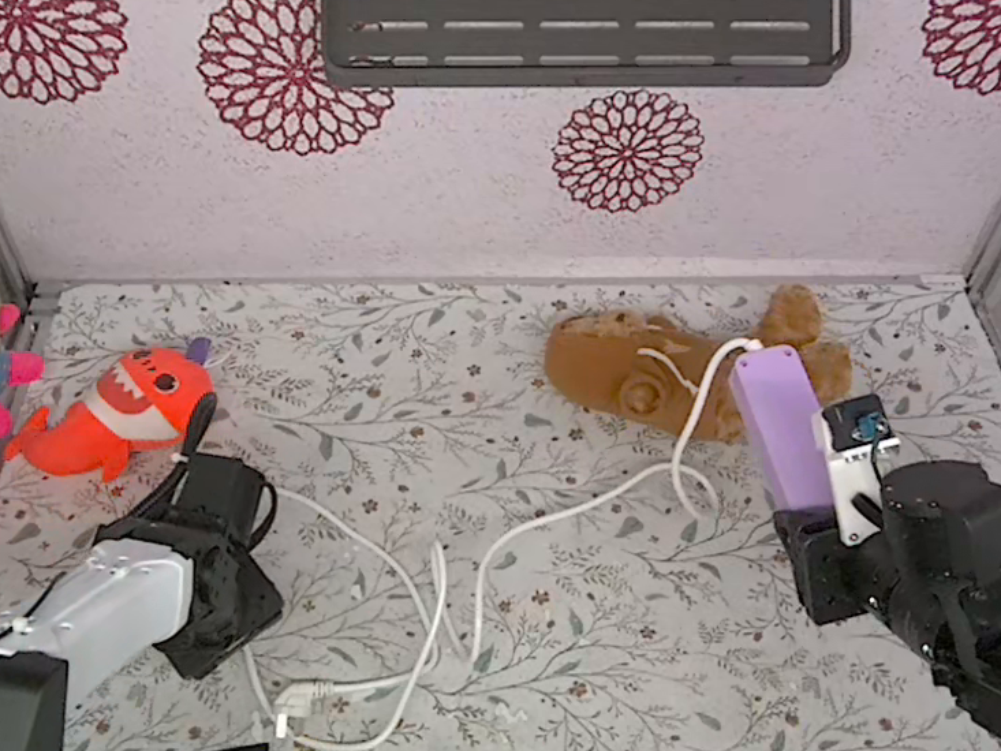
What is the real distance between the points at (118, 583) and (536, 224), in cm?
76.4
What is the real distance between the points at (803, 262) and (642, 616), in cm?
55.0
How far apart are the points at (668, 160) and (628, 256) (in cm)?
14.4
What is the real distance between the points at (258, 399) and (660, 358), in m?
0.44
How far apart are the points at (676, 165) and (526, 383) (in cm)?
30.4
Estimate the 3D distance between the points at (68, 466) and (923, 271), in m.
1.04
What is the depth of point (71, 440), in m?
1.05
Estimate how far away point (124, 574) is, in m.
0.60
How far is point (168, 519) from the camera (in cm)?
75.4
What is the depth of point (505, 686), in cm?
92.3
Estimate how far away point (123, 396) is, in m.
1.02
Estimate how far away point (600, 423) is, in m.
1.11
